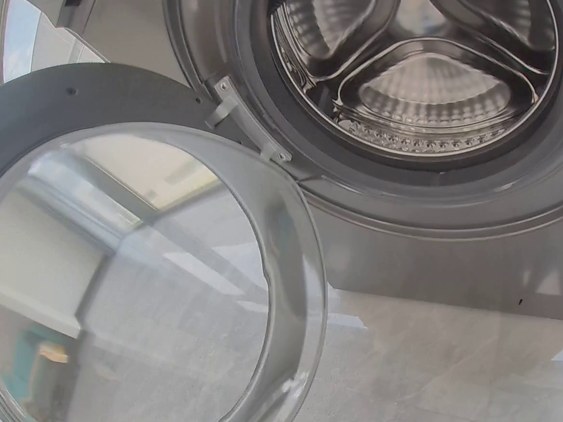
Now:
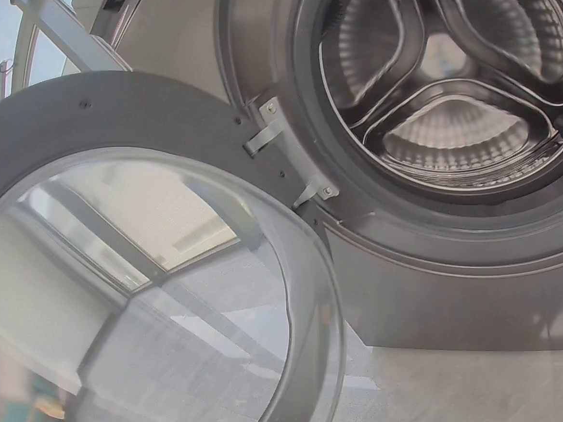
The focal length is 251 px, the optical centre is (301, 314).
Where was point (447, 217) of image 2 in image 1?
[390, 183]
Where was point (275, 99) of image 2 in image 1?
[227, 78]
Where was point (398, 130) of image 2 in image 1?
[373, 83]
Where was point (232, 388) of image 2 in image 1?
[217, 322]
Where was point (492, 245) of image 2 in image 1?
[433, 211]
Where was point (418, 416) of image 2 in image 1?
[372, 355]
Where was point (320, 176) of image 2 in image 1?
[273, 143]
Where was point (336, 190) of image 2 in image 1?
[288, 155]
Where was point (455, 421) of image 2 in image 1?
[403, 363]
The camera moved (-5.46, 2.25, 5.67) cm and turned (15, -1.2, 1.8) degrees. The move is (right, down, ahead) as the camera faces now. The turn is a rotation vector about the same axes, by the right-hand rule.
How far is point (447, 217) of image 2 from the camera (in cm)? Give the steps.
Same point in image 1: (390, 183)
Lens distortion: too large to triangulate
Depth ~ 24.9 cm
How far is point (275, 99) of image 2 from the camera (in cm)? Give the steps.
Same point in image 1: (227, 78)
Lens distortion: too large to triangulate
Depth ~ 20.0 cm
